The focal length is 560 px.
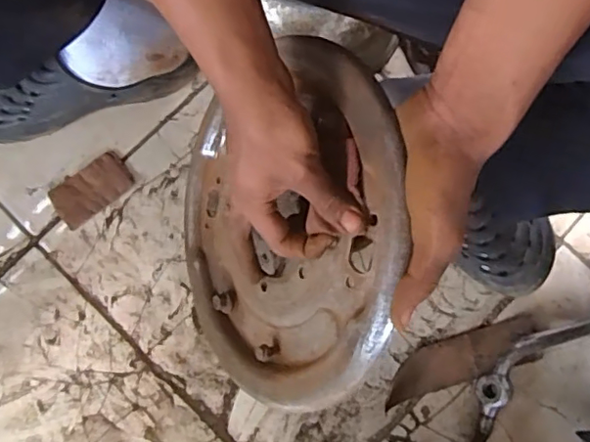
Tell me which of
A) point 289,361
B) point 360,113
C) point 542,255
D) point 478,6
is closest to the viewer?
point 478,6

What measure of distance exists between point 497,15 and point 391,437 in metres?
0.423

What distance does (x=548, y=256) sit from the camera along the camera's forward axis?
56.6cm

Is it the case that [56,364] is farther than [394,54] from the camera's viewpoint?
No

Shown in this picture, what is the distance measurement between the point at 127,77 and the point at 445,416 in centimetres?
46.9

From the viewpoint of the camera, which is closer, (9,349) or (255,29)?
(255,29)

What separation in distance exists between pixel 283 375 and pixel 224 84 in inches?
9.37

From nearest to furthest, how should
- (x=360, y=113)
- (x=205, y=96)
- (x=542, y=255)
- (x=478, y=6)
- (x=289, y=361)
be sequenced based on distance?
(x=478, y=6), (x=360, y=113), (x=289, y=361), (x=542, y=255), (x=205, y=96)

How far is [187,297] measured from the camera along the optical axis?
0.596 m

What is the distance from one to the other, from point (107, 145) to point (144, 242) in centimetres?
11.6

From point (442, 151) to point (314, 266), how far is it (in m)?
0.147

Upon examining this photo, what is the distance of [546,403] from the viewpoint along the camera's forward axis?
0.585m

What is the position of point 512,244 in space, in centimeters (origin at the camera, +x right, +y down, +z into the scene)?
(22.0, 2.4, 57.0)

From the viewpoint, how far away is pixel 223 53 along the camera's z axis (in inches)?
13.79

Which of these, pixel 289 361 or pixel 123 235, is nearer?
pixel 289 361

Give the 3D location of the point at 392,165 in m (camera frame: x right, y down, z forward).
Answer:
(0.063, -0.035, 0.361)

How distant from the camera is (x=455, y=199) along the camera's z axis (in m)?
0.333

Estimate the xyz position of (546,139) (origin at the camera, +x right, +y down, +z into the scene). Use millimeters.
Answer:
(193, -63, 433)

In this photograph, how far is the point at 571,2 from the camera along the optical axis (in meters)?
0.307

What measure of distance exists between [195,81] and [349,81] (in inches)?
11.18

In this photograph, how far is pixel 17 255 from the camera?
1.945ft

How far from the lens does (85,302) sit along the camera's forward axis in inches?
23.18

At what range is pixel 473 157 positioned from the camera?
0.337 m
